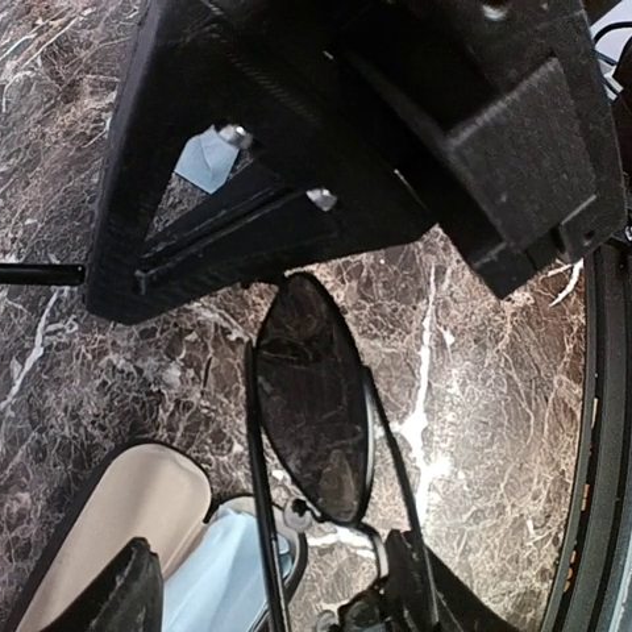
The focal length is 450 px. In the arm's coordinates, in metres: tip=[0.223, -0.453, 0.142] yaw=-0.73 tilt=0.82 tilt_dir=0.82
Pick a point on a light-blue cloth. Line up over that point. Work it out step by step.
Light-blue cloth: pixel (213, 593)
Spot straight below the gripper: (265, 528)
Error right in the image ≈ -0.024 m
Error up in the image ≈ -0.033 m
Image right, in the arm's axes = (cos(yaw), sin(yaw)) = (cos(-0.73), sin(-0.73)) = (0.745, -0.667)
Image up, in the arm's axes = (-sin(yaw), cos(yaw)) = (0.667, 0.745)
Move = error right * image right + error up * image up = -0.024 * (0.745, -0.667) + (-0.033) * (0.667, 0.745) = (-0.040, -0.009) m
New position = tip + move = (0.223, -0.453) + (-0.040, -0.009) = (0.183, -0.462) m
Length of the move = sqrt((-0.040)^2 + (-0.009)^2) = 0.041 m
Already lined up (within 0.02 m)? 0.041 >= 0.02, so no
